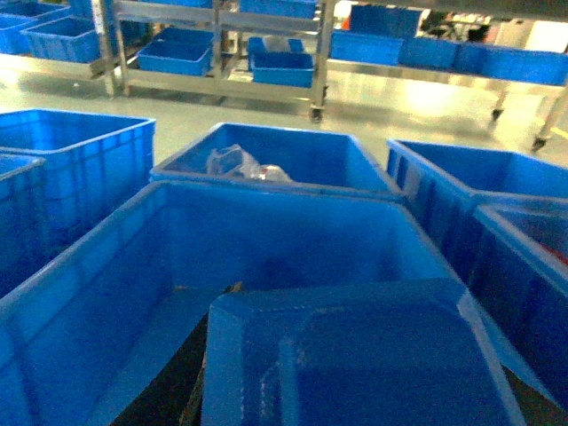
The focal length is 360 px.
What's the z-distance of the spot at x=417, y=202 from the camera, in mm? about 693 mm
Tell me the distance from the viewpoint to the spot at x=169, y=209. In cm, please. about 46.5 cm
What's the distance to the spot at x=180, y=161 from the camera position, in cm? about 56.9 cm
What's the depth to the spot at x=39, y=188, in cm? about 48.8 cm
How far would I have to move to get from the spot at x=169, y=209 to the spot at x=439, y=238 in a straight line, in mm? about 420 mm
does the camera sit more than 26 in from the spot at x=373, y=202 nope
